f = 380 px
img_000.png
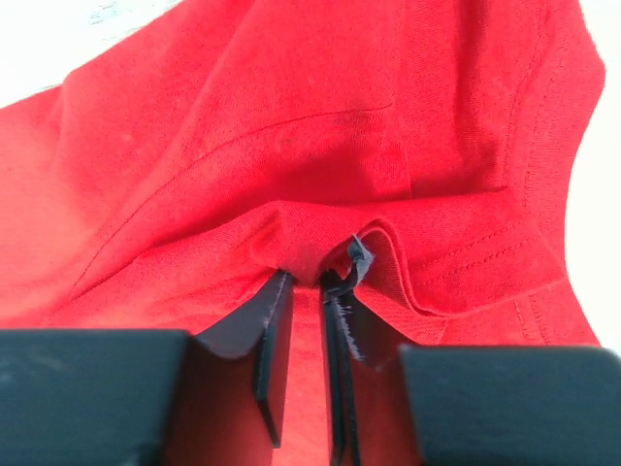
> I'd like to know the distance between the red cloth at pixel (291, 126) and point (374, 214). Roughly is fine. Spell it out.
Forty-two millimetres.
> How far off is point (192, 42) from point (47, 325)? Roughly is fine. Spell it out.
One hundred sixty-seven millimetres.
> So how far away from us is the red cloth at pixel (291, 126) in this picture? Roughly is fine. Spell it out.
One hundred thirty-four millimetres.
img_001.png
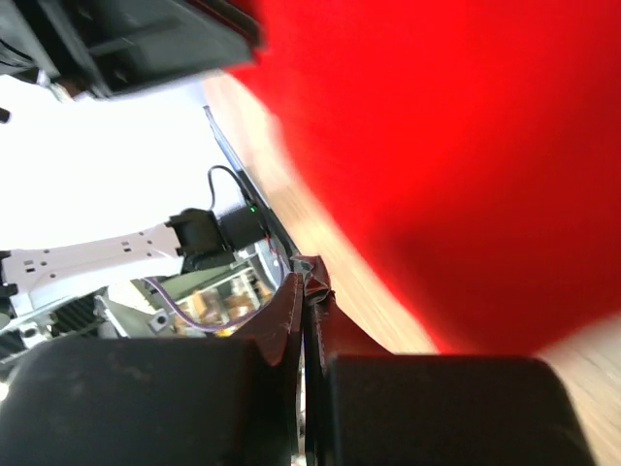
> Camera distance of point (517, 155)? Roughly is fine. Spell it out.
Ninety-nine millimetres.
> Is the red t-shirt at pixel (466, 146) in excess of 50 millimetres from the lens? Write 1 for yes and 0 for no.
1
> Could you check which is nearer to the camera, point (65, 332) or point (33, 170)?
Point (33, 170).
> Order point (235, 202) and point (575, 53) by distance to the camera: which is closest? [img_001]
Point (575, 53).
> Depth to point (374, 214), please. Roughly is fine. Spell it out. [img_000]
One hundred thirty millimetres.
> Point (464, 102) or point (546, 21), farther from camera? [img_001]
Point (464, 102).
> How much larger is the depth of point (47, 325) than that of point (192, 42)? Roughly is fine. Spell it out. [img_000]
Sixty-seven millimetres.
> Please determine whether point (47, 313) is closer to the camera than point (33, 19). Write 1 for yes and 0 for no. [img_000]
0
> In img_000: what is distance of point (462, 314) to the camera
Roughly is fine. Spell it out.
One hundred thirty-eight millimetres.
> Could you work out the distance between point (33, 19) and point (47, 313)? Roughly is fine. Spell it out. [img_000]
One hundred thirty-nine millimetres.
